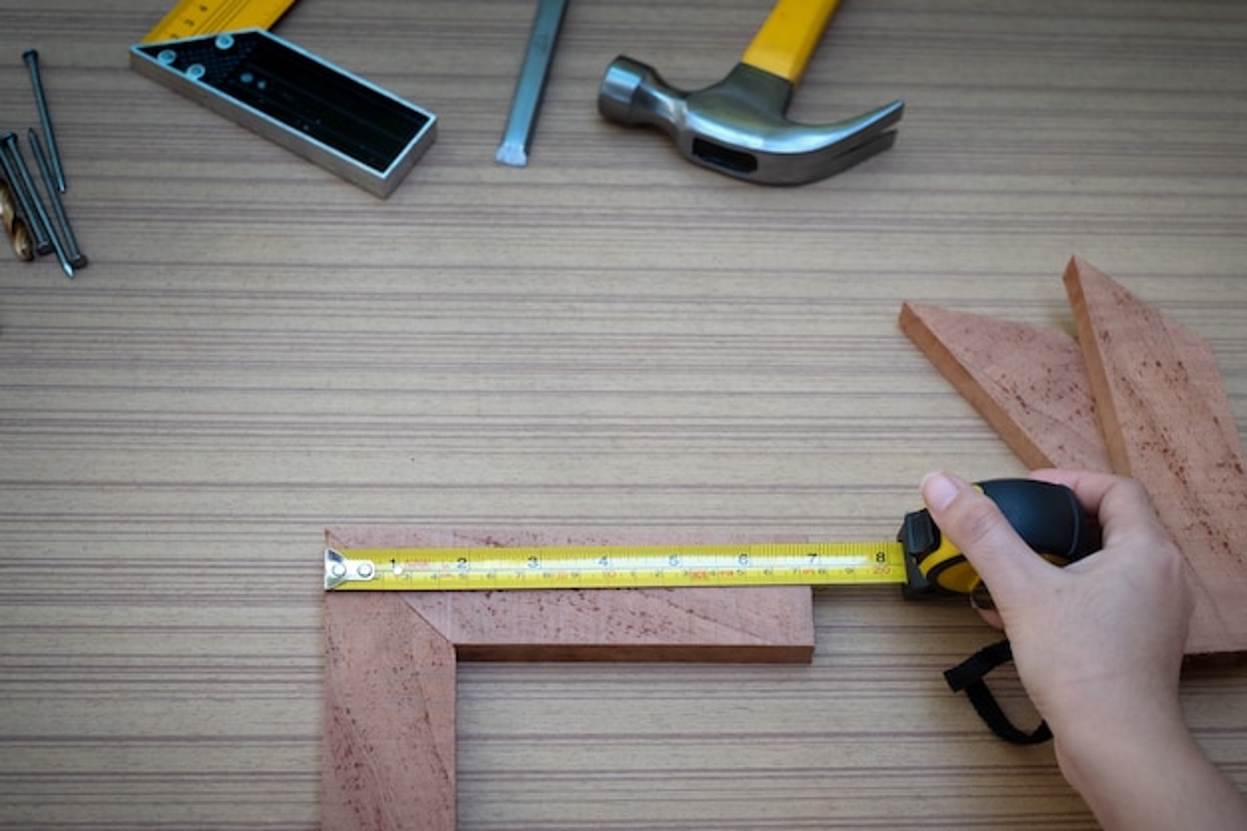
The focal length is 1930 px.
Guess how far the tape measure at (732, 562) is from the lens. 71.9 centimeters
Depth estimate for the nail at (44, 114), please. 81.0 centimeters
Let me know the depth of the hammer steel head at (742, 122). 80.7 centimeters
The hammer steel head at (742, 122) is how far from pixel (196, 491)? 27.0 centimeters
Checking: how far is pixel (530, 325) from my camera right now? 78.5 centimeters
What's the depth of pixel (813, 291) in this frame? 80.1 centimeters
